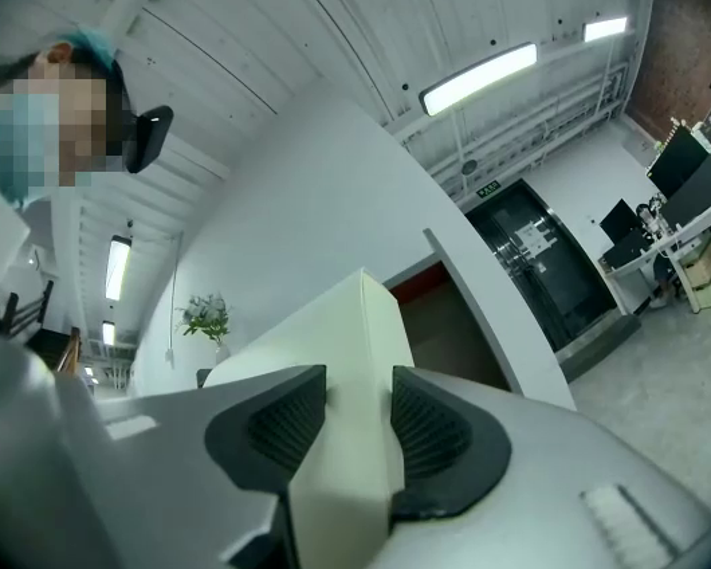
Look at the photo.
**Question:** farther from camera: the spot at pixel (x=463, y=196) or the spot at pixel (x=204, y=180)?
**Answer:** the spot at pixel (x=463, y=196)

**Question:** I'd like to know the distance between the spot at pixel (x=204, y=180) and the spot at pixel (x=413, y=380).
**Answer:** 214 centimetres

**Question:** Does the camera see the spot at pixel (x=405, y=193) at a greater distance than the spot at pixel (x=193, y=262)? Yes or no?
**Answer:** no

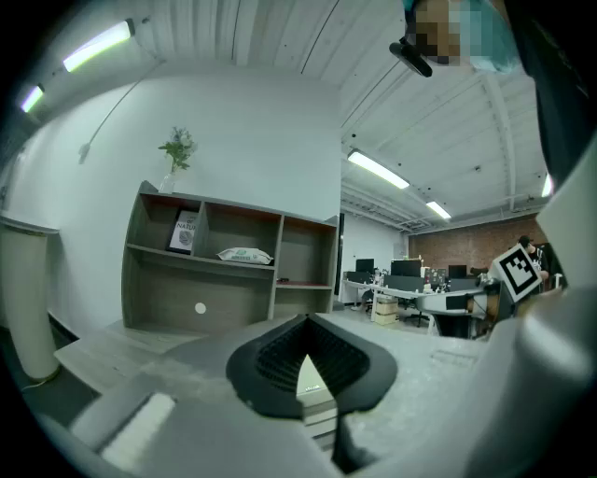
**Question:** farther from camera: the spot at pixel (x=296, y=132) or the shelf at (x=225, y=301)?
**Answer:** the spot at pixel (x=296, y=132)

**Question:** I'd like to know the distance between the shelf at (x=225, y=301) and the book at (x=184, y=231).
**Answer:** 35 centimetres

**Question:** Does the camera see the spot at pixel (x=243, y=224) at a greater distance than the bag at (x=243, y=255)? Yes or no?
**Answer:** yes

